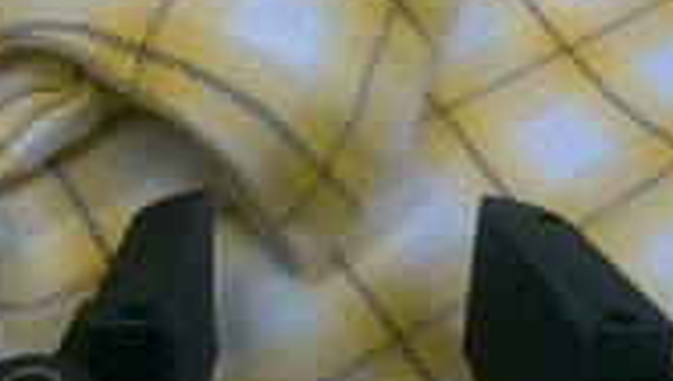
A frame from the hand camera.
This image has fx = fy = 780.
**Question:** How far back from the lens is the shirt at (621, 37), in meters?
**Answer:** 0.149 meters.

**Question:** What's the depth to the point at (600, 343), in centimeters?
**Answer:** 7.1 centimeters.

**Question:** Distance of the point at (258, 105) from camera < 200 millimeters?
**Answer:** Yes.

